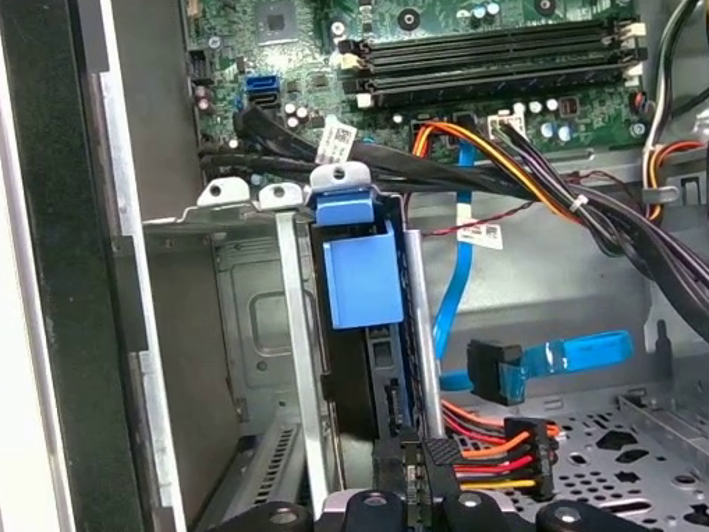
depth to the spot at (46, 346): 5.8 inches.
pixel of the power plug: (539, 457)
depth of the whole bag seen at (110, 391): No whole bag in this image.
